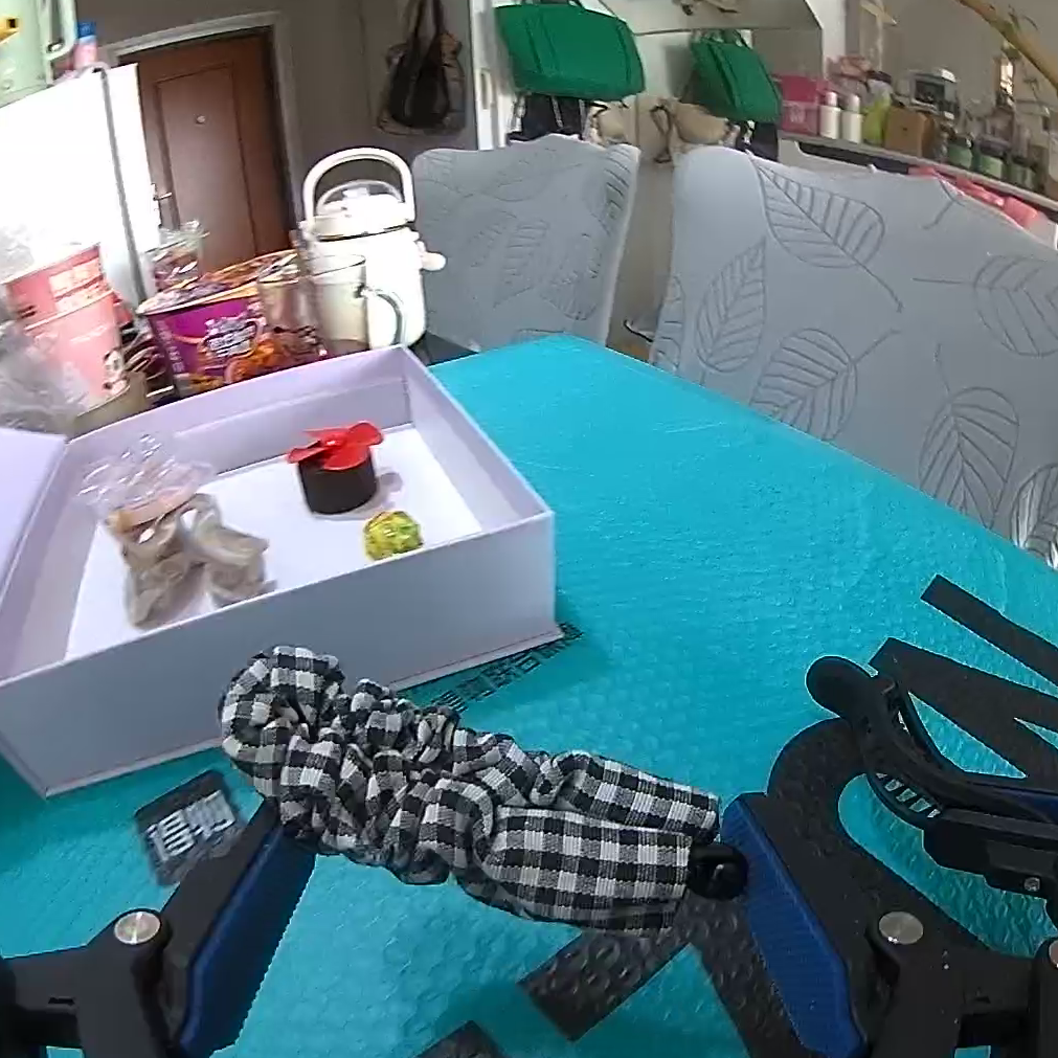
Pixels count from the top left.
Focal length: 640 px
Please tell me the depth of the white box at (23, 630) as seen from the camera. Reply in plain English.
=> I'd estimate 214 millimetres.
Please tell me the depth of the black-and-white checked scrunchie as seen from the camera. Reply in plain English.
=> I'd estimate 97 millimetres.
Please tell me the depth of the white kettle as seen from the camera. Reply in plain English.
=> I'd estimate 451 millimetres.
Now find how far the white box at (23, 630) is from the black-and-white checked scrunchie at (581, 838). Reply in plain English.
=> That's roughly 248 millimetres.
